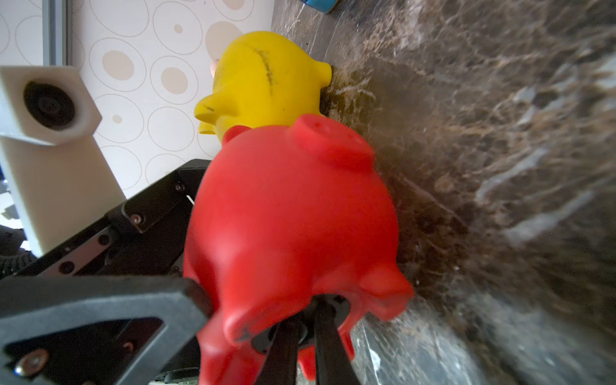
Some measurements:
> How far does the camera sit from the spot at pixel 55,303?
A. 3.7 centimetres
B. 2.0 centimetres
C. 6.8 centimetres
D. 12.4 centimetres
C
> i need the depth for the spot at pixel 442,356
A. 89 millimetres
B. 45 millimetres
A
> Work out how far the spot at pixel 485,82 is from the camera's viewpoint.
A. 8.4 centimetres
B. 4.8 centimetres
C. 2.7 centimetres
A
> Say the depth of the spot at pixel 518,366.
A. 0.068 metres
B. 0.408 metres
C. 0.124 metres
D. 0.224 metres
A
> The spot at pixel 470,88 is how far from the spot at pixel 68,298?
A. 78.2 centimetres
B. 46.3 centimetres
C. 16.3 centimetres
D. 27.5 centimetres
C
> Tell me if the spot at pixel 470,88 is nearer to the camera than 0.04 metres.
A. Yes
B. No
B
